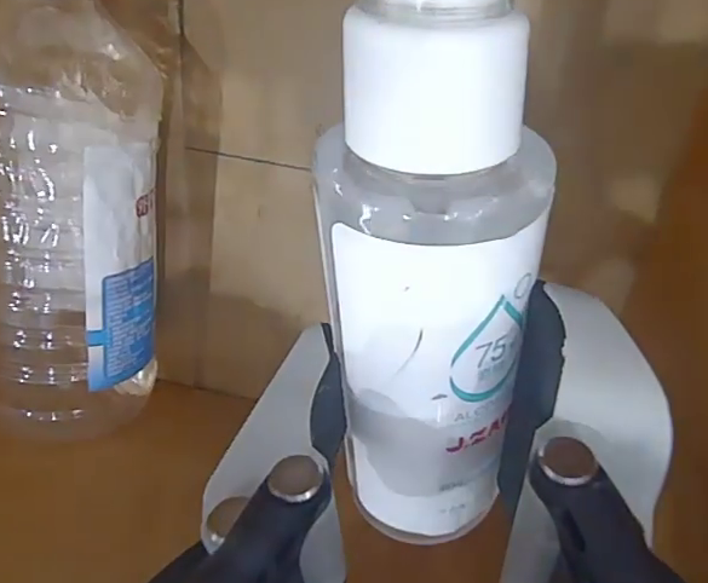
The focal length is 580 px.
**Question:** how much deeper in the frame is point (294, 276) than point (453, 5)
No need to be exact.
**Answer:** roughly 16 centimeters

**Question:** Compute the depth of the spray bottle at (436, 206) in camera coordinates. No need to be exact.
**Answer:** roughly 9 centimeters

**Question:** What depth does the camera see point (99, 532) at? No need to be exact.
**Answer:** roughly 20 centimeters

